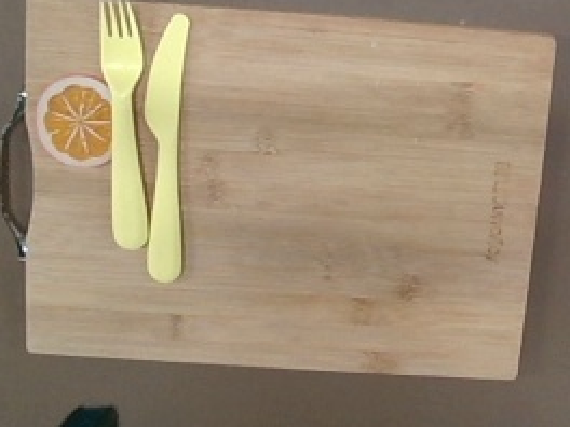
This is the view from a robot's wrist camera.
**Along the viewing direction, how far away is the point at (266, 335)? [inches]**
About 23.0 inches

**Give me the depth of the point at (87, 262). [inches]**
About 22.8 inches

**What's the straight distance from the point at (350, 91) over to the point at (221, 257)? [inches]**
About 5.5 inches

**Distance of the point at (350, 91) from the lens? [inches]**
About 20.8 inches

